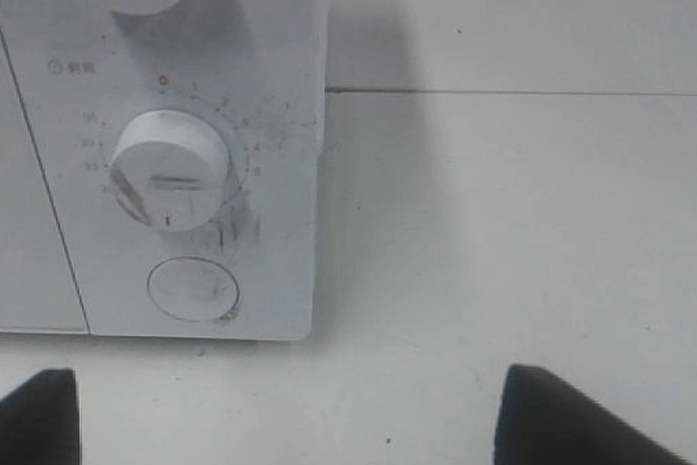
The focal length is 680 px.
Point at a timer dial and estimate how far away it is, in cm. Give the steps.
Position in the image: (171, 169)
Endpoints: (169, 110), (169, 231)
Size in pixels = 231 - 110 = 121 px
Real size: about 4.0 cm
Depth = focal length * real size / size in pixels = 680 * 4.0 / 121 = 22.5 cm
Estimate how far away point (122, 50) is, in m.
0.207
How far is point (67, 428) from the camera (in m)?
0.113
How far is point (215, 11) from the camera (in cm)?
19.7
